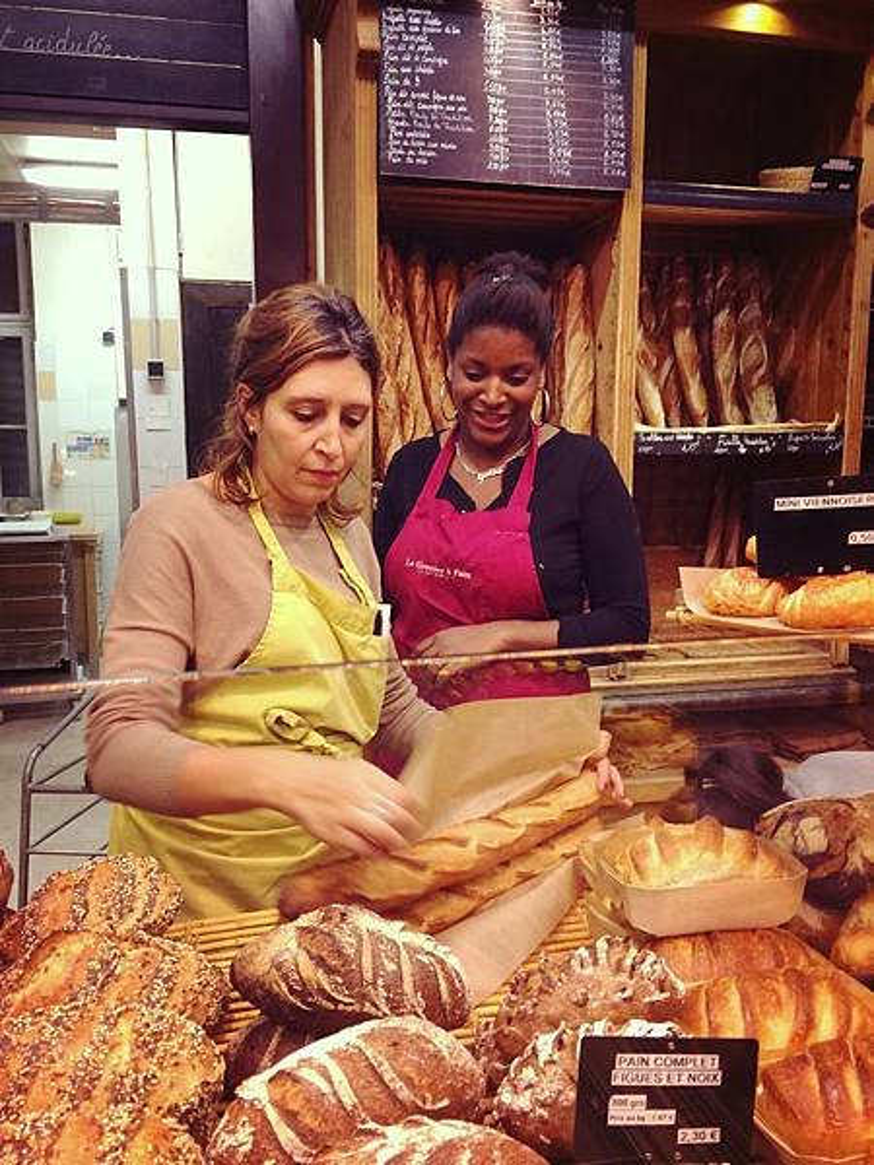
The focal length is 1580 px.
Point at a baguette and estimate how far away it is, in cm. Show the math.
Location: (443, 853)
Edge pixels: (284, 911), (595, 798)
Apparent size = sqrt((595 - 284)^2 + (911 - 798)^2) = 331 px
Real size: about 35.7 cm
Distance = focal length * real size / apparent size = 1580 * 35.7 / 331 = 170.4 cm
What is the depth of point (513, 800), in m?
1.76
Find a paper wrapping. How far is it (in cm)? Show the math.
Location: (490, 783)
Edge pixels: (486, 997), (509, 701)
Apparent size = sqrt((509 - 486)^2 + (997 - 701)^2) = 297 px
Real size: about 33.0 cm
Distance = focal length * real size / apparent size = 1580 * 33.0 / 297 = 175.6 cm
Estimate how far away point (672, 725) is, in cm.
192.6
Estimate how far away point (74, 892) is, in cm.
172.9
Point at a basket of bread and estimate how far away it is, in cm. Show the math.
Location: (698, 878)
Edge pixels: (599, 866), (803, 886)
Apparent size = sqrt((803 - 599)^2 + (886 - 866)^2) = 205 px
Real size: about 23.0 cm
Distance = focal length * real size / apparent size = 1580 * 23.0 / 205 = 177.3 cm
